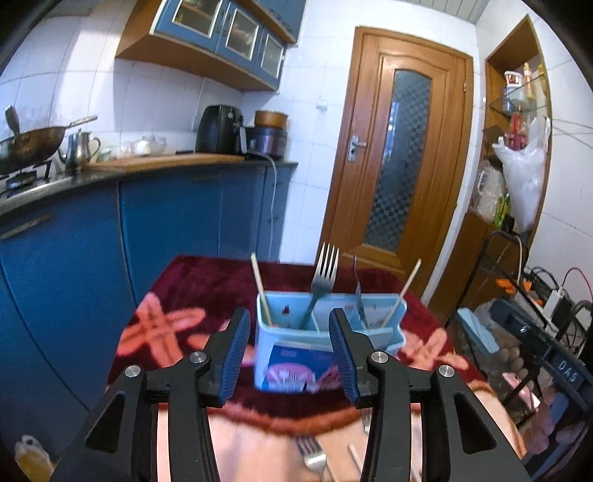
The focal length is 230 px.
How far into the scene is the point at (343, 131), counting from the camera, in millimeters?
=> 1323mm
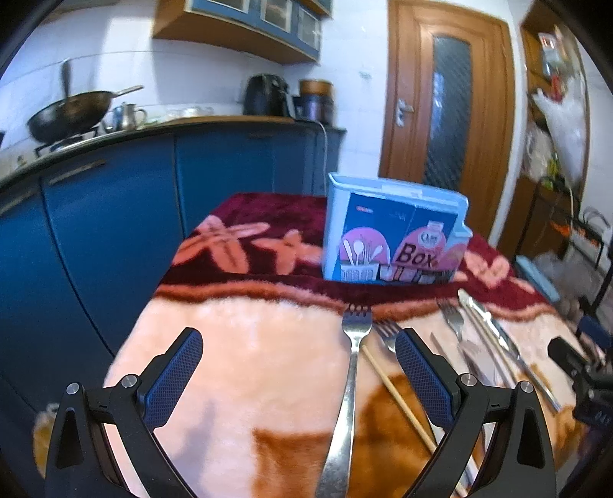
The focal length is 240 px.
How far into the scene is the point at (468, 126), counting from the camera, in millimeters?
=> 1008mm
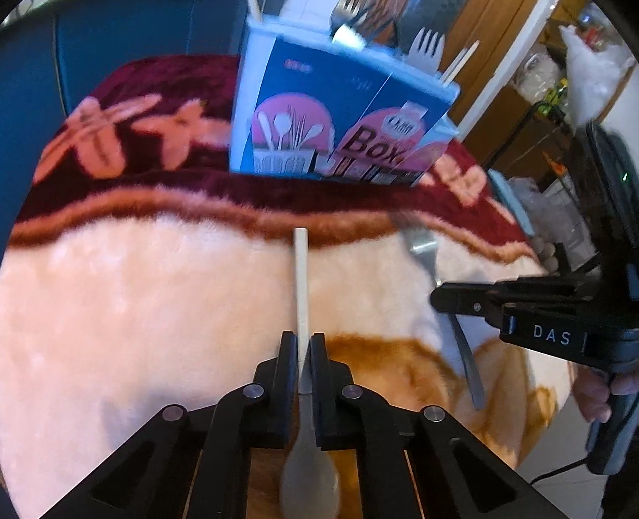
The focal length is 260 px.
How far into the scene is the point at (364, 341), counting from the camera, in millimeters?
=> 143mm
